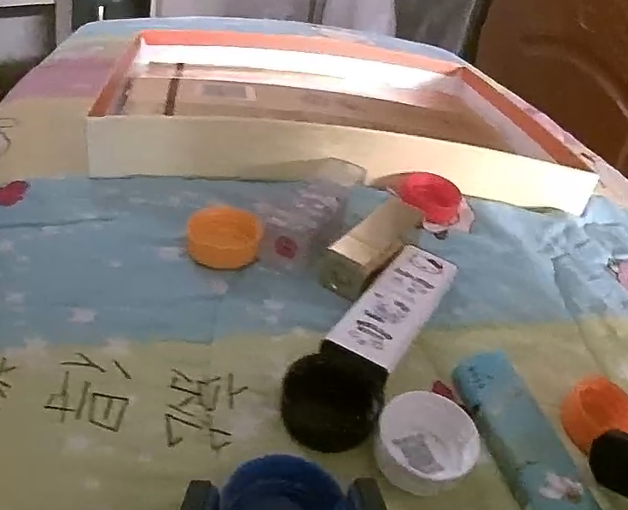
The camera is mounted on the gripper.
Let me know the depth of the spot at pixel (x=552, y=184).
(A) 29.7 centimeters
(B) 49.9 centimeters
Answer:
A
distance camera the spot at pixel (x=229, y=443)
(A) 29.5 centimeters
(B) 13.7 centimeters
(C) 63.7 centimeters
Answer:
B
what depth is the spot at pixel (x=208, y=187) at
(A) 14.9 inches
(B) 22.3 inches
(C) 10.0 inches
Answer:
C
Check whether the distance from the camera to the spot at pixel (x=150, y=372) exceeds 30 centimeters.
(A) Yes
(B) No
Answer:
B
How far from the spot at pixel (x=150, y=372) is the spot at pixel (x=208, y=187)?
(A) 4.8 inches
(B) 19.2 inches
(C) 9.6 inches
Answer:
A
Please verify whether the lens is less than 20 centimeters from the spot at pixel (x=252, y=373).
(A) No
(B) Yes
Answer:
B
